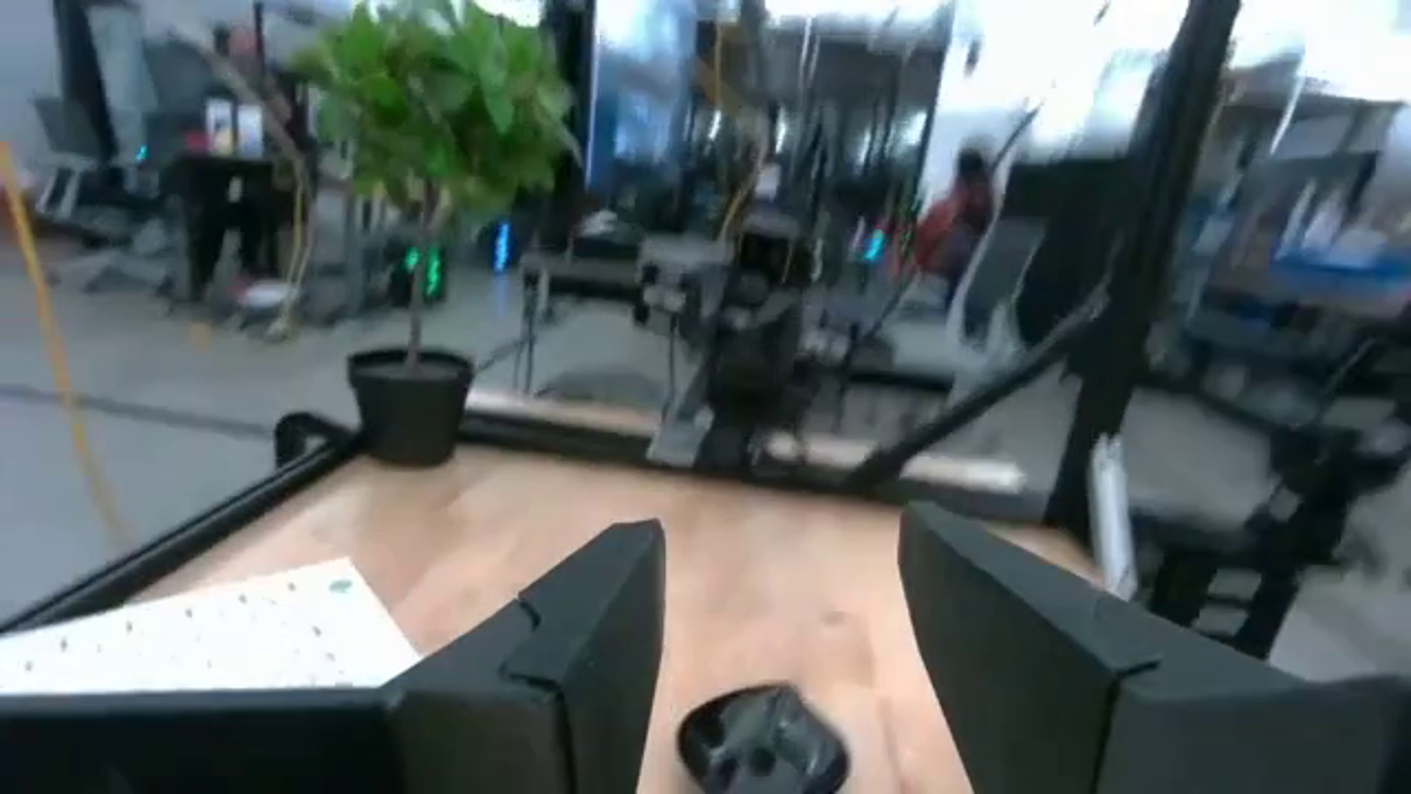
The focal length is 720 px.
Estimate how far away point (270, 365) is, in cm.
346.3
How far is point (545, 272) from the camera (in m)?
1.16
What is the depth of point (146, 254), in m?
4.04
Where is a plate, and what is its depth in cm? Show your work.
Pixel: (759, 739)
Edge pixels: (677, 738), (838, 738)
Apparent span = 838 - 677 = 161 px
True span ≈ 8.8 cm
Distance from the camera = focal length × true span / apparent span = 720 × 8.8 / 161 = 39.4 cm
